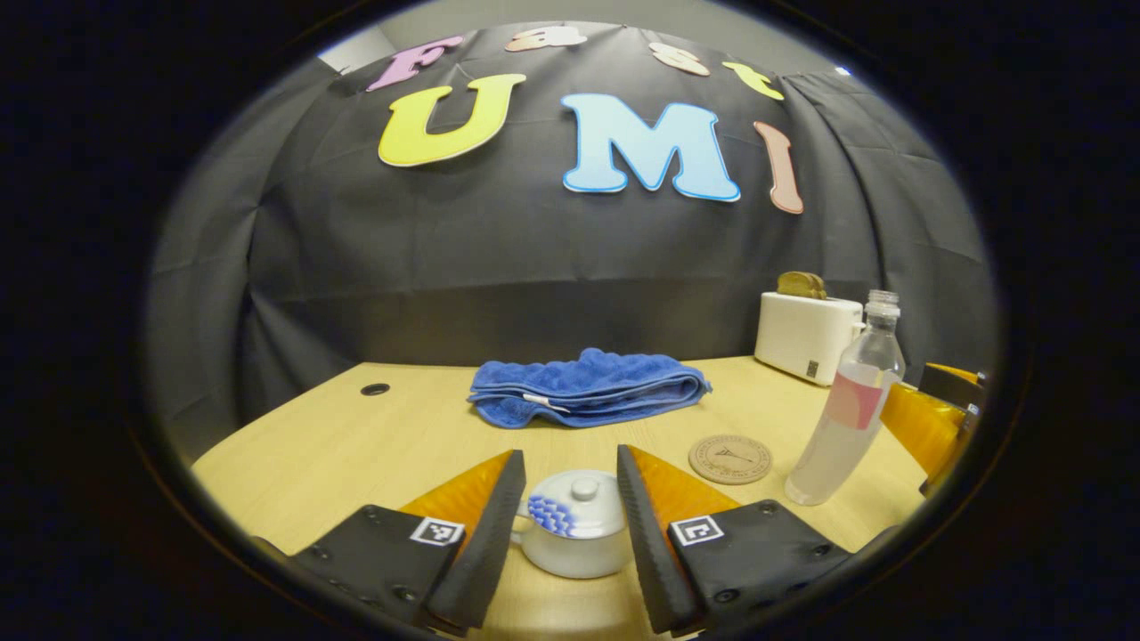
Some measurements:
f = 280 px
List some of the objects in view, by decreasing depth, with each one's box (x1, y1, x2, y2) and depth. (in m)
- colorful letter: [561, 93, 740, 201], 0.445 m
- blue towel: [468, 348, 712, 428], 0.374 m
- round cork coaster: [688, 434, 771, 484], 0.236 m
- white ceramic pot: [512, 470, 631, 579], 0.098 m

